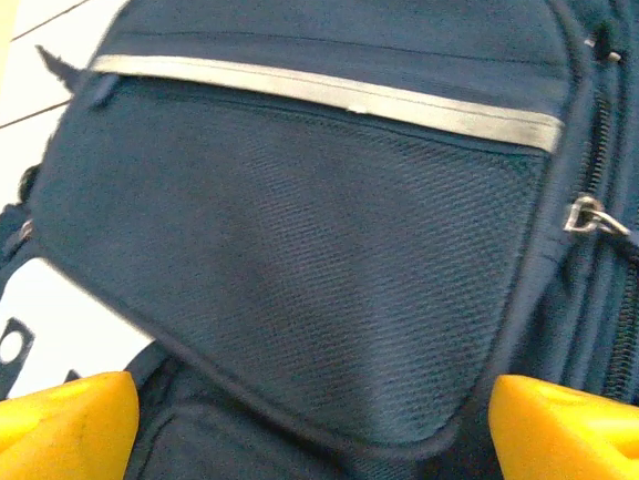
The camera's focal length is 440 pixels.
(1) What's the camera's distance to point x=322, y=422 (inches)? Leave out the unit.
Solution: 5.0
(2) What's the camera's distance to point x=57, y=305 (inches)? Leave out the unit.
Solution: 7.9
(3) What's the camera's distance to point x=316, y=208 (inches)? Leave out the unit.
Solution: 5.9
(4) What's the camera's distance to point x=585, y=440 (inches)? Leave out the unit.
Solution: 2.6
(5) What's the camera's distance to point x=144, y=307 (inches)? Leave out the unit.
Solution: 6.8
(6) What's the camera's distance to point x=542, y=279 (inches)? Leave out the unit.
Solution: 4.6
